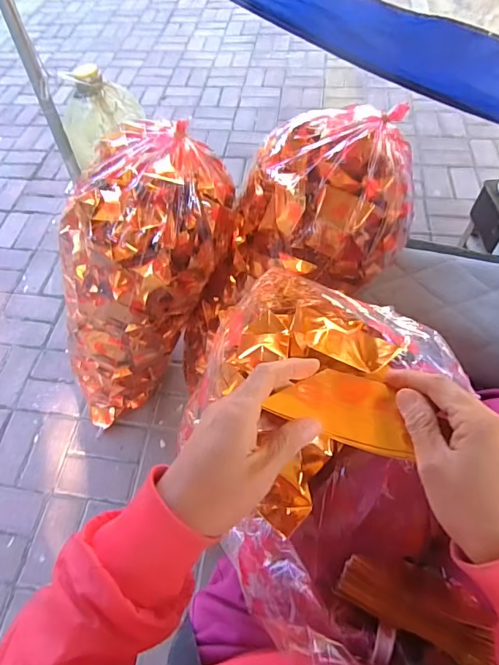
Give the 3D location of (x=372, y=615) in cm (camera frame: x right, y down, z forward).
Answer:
(11.1, 25.9, 42.9)

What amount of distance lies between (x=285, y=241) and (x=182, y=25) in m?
1.90

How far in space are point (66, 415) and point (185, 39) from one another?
1.76 m

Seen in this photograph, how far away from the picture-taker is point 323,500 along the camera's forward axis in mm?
454

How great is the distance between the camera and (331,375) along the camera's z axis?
0.35 m

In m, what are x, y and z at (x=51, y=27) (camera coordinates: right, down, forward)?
(-0.940, -1.449, 1.941)

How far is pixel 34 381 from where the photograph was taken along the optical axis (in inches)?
49.98

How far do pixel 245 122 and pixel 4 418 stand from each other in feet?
4.54

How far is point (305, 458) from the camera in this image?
0.48m

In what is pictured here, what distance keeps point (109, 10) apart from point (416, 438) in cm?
251.5

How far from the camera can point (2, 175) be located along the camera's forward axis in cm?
158.5

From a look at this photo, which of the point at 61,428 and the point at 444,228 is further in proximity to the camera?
the point at 444,228

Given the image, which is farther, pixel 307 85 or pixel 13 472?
pixel 307 85

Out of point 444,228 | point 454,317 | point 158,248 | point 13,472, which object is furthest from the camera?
point 444,228

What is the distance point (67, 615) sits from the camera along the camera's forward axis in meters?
0.27

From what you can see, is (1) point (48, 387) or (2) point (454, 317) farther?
(1) point (48, 387)

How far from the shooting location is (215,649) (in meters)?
0.43

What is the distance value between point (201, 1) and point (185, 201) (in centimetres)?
202.1

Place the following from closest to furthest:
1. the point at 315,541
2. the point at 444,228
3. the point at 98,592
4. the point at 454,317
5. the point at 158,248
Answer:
1. the point at 98,592
2. the point at 315,541
3. the point at 158,248
4. the point at 454,317
5. the point at 444,228

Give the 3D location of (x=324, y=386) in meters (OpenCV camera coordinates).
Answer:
(0.056, 0.040, 0.342)

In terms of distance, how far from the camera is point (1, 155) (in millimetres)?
1621

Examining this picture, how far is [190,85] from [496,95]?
1.24 m

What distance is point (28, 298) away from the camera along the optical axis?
139.3 cm
